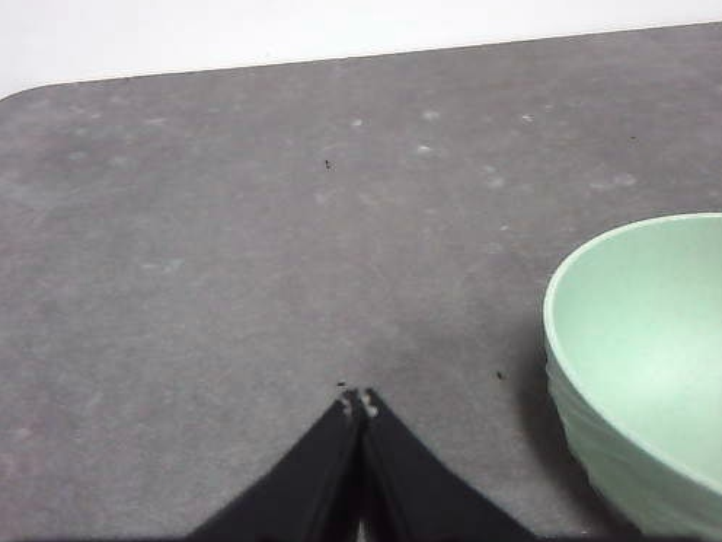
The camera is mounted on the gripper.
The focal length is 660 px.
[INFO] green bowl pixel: (696,364)
